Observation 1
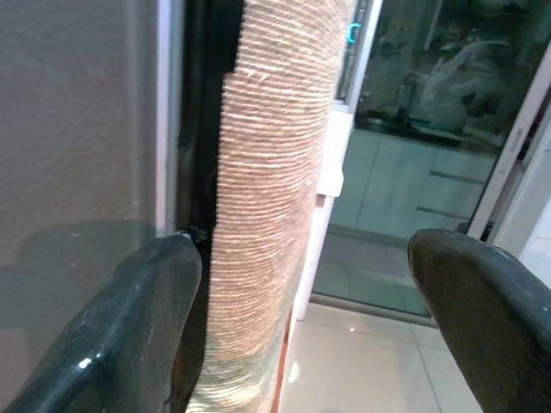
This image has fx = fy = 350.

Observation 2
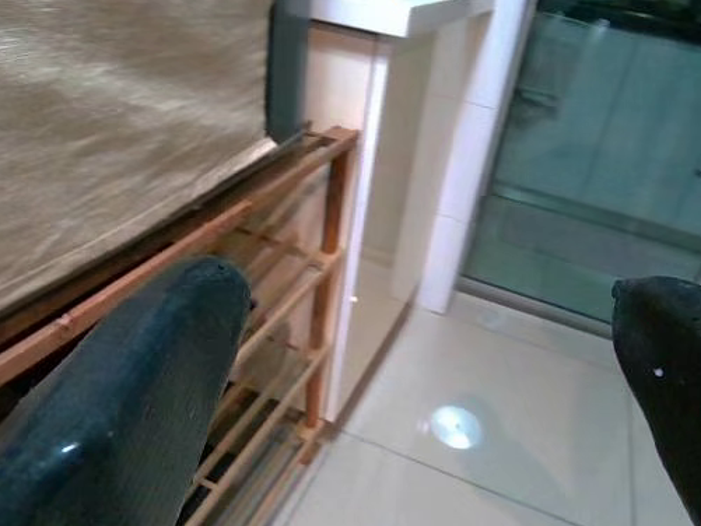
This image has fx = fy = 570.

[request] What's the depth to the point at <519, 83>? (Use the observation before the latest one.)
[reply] 40.6 inches
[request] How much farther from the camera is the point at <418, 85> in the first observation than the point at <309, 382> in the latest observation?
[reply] 5.7 inches
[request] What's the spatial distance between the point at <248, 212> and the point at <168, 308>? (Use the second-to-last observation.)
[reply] 1.5 inches
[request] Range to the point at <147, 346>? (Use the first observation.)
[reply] 2.6 inches
